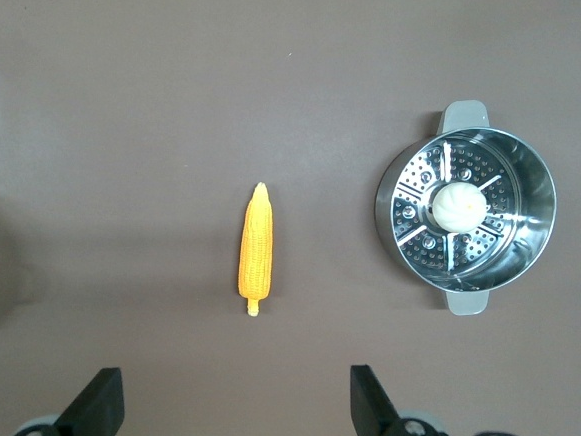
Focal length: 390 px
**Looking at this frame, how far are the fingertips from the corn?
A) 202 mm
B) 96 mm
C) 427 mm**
C

